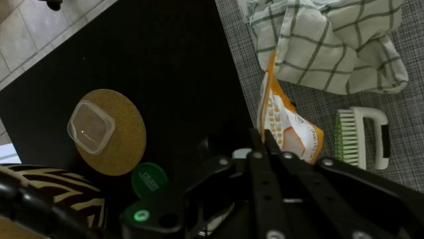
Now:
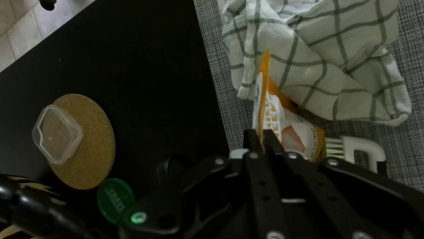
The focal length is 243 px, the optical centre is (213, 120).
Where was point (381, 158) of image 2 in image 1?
[384, 122]
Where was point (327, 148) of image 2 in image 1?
[341, 118]
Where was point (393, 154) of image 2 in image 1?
[393, 118]
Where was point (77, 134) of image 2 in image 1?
[111, 125]
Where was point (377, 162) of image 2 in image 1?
[381, 126]
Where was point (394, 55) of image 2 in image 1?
[391, 37]
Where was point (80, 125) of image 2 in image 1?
[111, 117]
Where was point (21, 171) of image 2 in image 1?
[51, 166]
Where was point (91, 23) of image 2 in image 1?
[115, 22]
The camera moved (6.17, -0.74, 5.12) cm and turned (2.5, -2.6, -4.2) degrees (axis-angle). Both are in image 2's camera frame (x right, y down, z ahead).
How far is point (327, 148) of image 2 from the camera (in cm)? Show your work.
Same point in image 1: (341, 118)
Lens distortion: small
With the camera's turn undone = (341, 118) rotated by (-2.5, 2.6, 4.2) degrees = (355, 139)
Shift in x = 355 - 327 = 28 px
Pixels from centre = 355 - 213 = 142 px
Depth = (focal length × move right - pixels from centre × move ahead) / shift = (243 × 6.17 - 142 × 5.12) / 28 = (1499.31 - 727.04) / 28 = 772.27 / 28 = 27.6 cm
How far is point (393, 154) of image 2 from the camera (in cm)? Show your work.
Same point in image 1: (393, 118)
Lens distortion: small
With the camera's turn undone = (393, 118) rotated by (-2.5, 2.6, 4.2) degrees = (410, 143)
Shift in x = 410 - 393 = 17 px
Pixels from centre = 410 - 213 = 197 px
Depth = (focal length × move right - pixels from centre × move ahead) / shift = (243 × 6.17 - 197 × 5.12) / 17 = (1499.31 - 1008.64) / 17 = 490.67 / 17 = 28.9 cm
